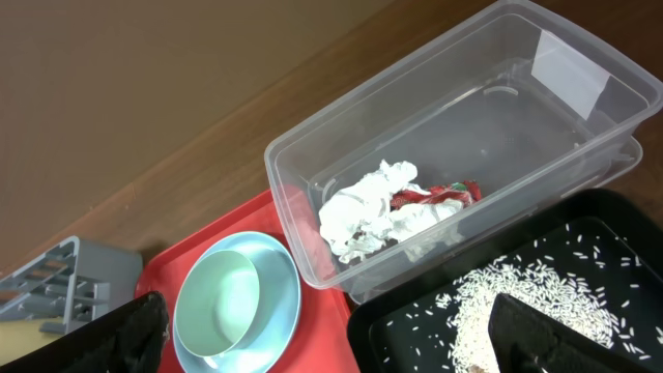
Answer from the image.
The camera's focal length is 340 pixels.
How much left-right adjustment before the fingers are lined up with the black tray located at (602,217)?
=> For the black tray located at (602,217): 9.8 inches to the right.
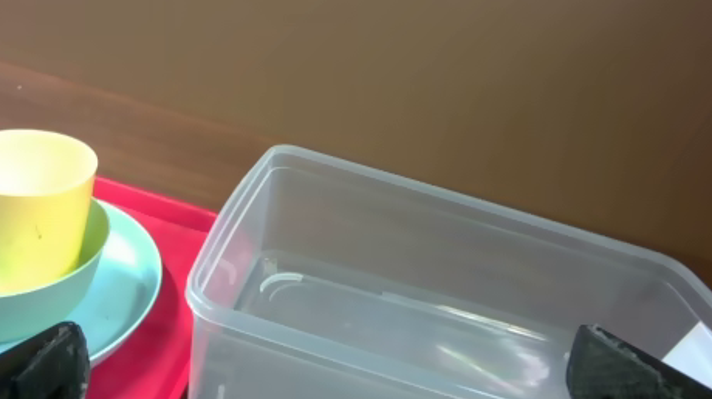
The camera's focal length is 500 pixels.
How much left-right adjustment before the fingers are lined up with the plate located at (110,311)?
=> For the plate located at (110,311): 5.3 inches to the left.
